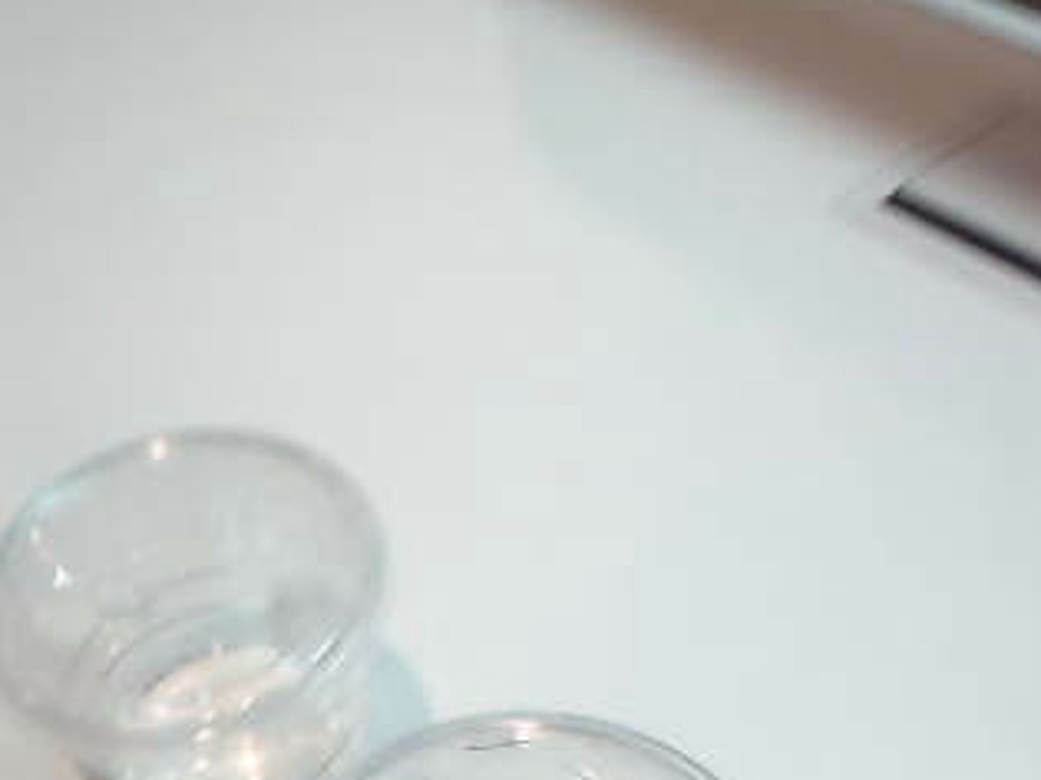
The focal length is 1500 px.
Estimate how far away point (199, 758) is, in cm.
33.4
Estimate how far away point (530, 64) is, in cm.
72.6
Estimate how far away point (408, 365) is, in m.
0.580
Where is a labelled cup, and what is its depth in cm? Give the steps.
Pixel: (176, 606)
Opposite edges: (69, 755), (374, 523)
Apparent span = √((374 − 69)² + (755 − 523)²) = 383 px
True span ≈ 8.7 cm
Distance = focal length × true span / apparent span = 1500 × 8.7 / 383 = 34.1 cm
